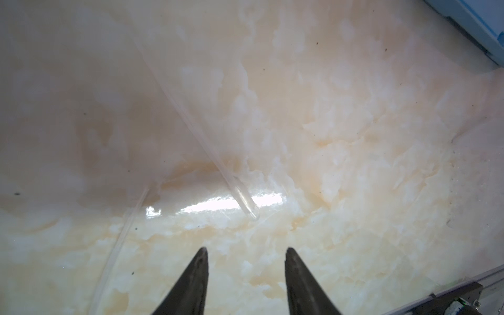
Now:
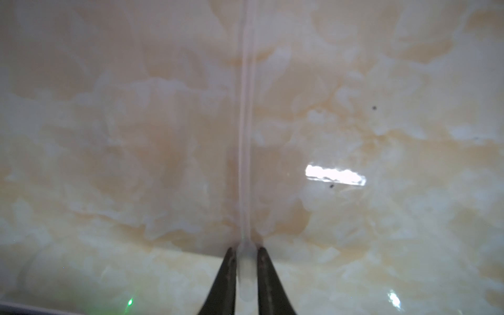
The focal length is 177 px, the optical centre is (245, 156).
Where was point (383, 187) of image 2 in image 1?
[165, 262]
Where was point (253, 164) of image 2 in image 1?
[68, 279]
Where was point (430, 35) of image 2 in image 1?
[146, 195]
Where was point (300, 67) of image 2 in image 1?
[79, 223]
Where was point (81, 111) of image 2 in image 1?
out of view
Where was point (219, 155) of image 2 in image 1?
[38, 283]
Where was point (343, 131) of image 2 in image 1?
[123, 244]
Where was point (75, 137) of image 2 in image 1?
out of view
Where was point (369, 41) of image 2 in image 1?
[115, 204]
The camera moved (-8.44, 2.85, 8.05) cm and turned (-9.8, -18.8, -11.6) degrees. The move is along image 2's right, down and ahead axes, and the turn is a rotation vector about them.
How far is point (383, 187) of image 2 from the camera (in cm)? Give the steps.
Match in image 1: (165, 262)
Lens distortion: small, but non-square pixels can throw off triangulation
Depth by eye ≈ 7.8 cm
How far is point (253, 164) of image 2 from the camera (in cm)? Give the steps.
Match in image 1: (68, 279)
Lens distortion: small, but non-square pixels can throw off triangulation
Depth by eye ≈ 7.7 cm
